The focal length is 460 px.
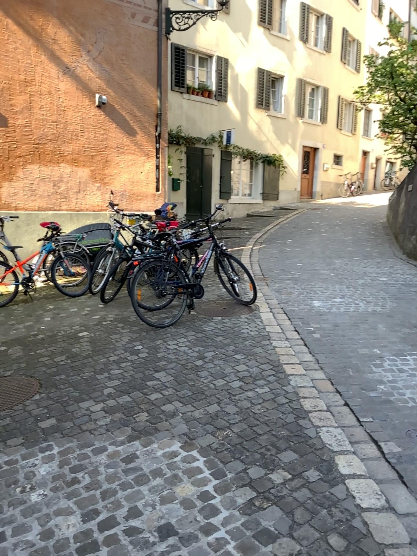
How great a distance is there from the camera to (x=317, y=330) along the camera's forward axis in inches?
179

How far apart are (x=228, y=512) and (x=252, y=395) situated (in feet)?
3.76

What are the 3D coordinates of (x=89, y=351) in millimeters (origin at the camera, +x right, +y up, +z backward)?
(-1078, -676, -4164)

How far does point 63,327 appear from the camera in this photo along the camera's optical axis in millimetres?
4875

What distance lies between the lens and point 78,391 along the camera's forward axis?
339 centimetres

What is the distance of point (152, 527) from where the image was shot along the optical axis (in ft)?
6.52

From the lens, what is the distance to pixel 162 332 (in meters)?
4.60

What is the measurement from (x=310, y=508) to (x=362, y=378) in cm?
161

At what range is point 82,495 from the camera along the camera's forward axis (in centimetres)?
223

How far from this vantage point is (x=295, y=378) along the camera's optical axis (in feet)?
11.3

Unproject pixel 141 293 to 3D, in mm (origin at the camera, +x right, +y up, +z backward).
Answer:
(-699, -173, -4762)

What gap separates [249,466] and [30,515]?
3.47 ft

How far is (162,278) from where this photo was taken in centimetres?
485

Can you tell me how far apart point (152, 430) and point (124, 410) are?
35 cm

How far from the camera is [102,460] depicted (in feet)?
8.19

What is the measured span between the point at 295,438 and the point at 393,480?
536 millimetres

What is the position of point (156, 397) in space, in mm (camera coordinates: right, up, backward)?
(-365, -833, -3199)

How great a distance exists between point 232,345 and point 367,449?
70.4 inches
